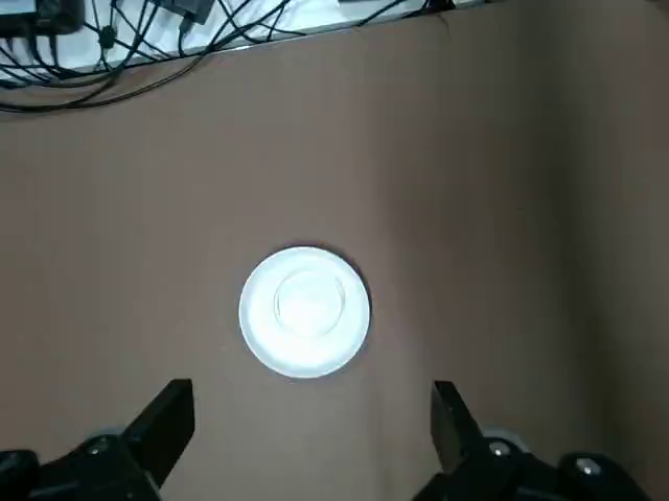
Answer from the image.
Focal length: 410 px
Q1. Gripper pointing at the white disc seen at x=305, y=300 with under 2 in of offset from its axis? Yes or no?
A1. No

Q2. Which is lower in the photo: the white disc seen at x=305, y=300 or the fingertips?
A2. The fingertips

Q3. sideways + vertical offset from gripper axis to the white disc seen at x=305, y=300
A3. Left 1.7 in, down 2.6 in

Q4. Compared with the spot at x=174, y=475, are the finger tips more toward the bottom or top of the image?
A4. Top

